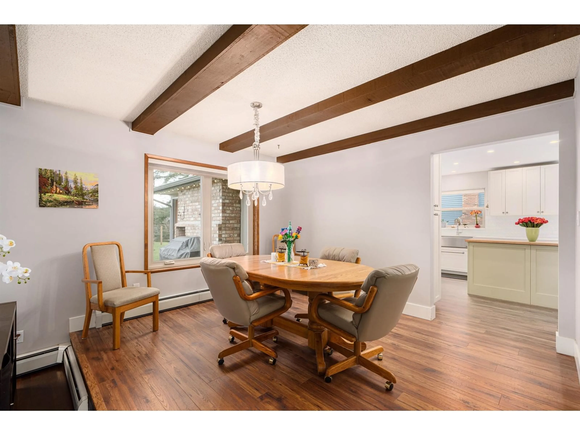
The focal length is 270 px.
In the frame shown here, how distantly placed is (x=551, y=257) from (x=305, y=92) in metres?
4.13

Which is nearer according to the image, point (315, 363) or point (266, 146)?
point (315, 363)

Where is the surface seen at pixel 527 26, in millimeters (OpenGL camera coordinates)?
(1434, 1152, -1621)

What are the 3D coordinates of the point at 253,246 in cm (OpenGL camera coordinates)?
(-66, -53, -489)

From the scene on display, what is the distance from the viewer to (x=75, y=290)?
297cm

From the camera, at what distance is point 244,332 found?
9.91 ft

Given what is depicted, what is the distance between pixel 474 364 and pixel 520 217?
15.0ft

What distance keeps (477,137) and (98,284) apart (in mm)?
4411

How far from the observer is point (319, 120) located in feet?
9.98

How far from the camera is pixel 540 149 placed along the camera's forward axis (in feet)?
14.2

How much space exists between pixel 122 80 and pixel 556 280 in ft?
18.9

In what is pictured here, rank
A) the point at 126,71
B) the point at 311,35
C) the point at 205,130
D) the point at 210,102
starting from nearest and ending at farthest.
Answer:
the point at 311,35 → the point at 126,71 → the point at 210,102 → the point at 205,130

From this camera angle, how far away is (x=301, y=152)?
4.96 m

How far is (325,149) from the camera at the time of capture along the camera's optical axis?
4547mm

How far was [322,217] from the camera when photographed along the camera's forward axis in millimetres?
4801

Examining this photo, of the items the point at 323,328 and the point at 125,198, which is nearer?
the point at 323,328

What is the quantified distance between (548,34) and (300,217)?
3.96 metres

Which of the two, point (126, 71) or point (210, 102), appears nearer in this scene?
point (126, 71)

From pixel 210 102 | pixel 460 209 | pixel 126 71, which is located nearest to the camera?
pixel 126 71

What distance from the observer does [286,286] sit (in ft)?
7.41

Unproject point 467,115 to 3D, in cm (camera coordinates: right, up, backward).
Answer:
(200, 114, -301)

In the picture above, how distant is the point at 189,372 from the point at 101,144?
273 centimetres

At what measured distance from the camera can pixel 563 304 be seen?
2.56m
